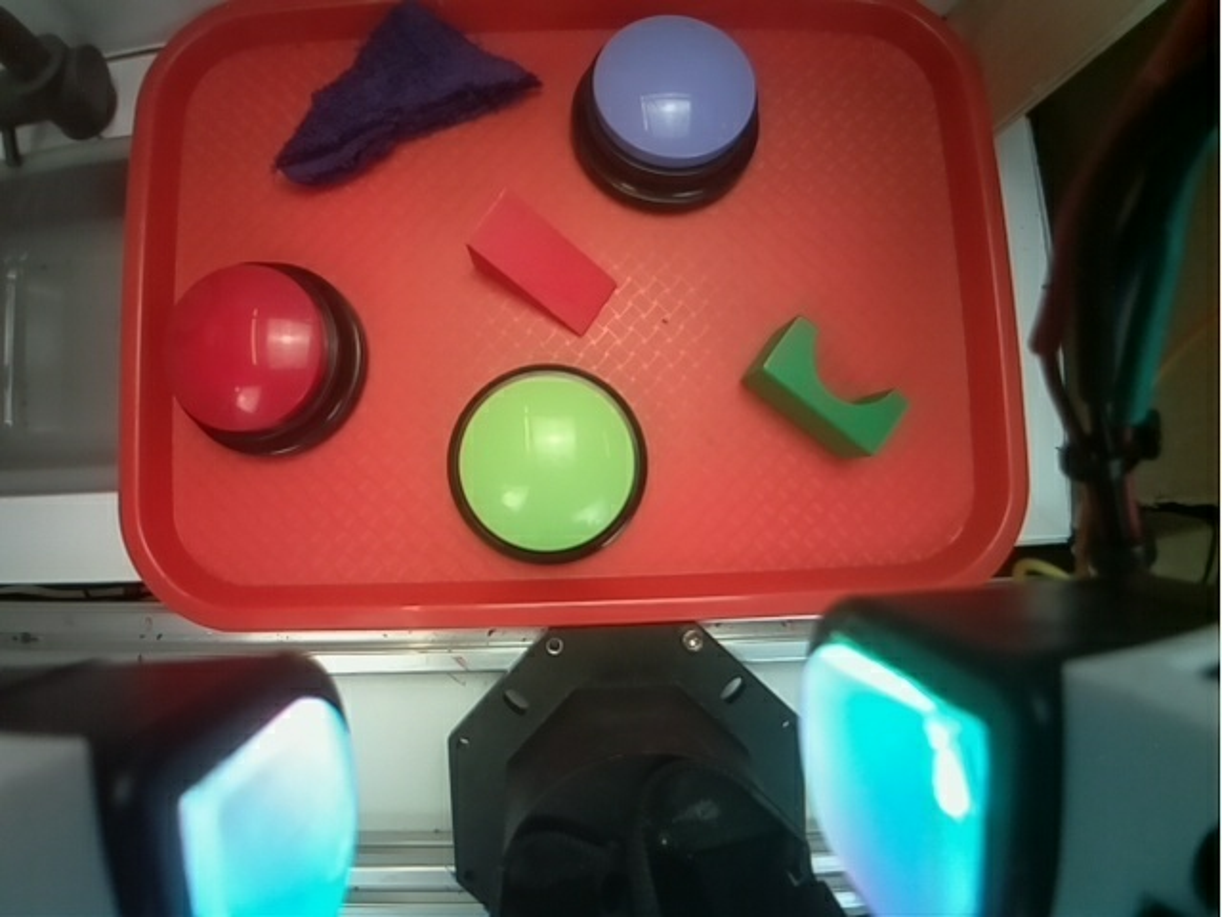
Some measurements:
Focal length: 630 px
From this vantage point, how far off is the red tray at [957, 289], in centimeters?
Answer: 29.8 centimeters, roughly.
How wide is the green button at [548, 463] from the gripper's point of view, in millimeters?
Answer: Around 80 millimeters across.
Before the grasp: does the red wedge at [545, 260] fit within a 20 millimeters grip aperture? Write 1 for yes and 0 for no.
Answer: 0
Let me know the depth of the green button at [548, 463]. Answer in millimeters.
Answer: Close to 253 millimeters.
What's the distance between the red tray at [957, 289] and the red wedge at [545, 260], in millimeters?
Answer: Around 201 millimeters, point to point.
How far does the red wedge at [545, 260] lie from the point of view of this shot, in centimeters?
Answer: About 27.4 centimeters from the camera.
